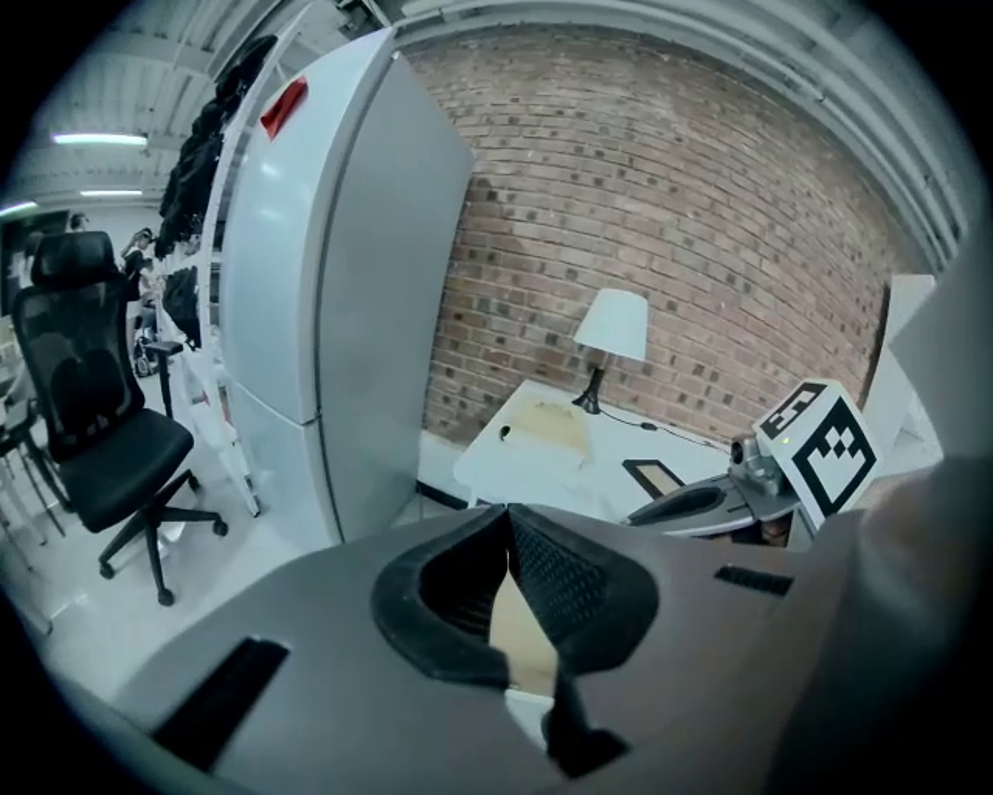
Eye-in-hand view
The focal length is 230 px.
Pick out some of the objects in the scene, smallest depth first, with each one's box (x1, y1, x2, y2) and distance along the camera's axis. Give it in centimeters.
1. dark picture frame: [622, 460, 684, 500], 42.3 cm
2. white table lamp: [573, 289, 649, 415], 57.1 cm

